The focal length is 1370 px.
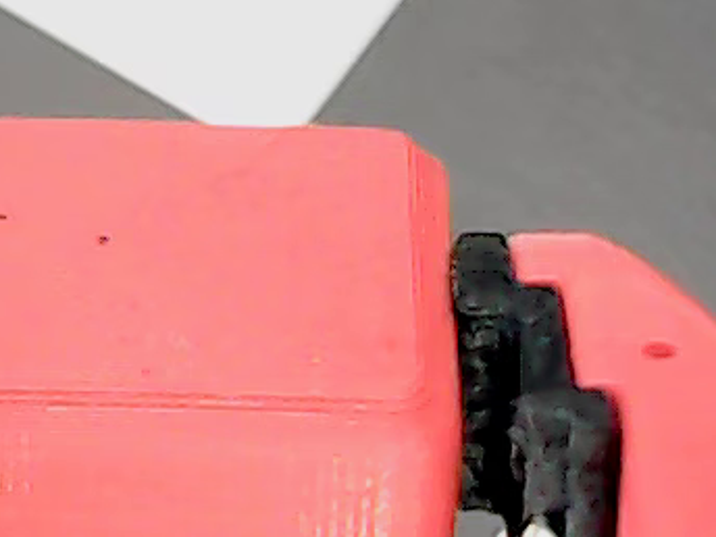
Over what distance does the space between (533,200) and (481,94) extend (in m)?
0.01

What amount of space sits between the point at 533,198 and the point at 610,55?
0.056 ft

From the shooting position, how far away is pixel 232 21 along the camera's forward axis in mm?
135

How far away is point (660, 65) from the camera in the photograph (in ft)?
0.43

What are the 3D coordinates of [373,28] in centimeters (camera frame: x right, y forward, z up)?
(0.1, 13.4, 2.4)

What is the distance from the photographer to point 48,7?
5.33 inches

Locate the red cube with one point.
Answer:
(173,452)

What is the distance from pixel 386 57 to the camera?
0.14 meters

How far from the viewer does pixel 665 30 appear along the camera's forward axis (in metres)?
0.13

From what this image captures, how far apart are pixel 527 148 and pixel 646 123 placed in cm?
1.2

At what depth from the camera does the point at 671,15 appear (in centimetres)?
13.0

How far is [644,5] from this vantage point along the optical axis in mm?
130

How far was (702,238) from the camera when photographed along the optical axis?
0.14 m

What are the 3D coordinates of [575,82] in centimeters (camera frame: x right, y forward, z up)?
(2.1, 13.4, 1.8)
